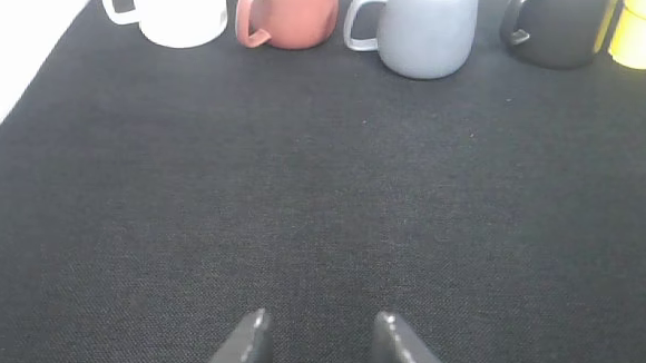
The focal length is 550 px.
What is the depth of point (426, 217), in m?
0.395
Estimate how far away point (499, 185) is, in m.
0.419
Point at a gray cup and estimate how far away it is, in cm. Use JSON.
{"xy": [426, 35], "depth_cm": 49.0}
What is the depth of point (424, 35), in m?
0.490
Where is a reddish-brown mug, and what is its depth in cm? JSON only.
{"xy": [287, 2], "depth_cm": 51.9}
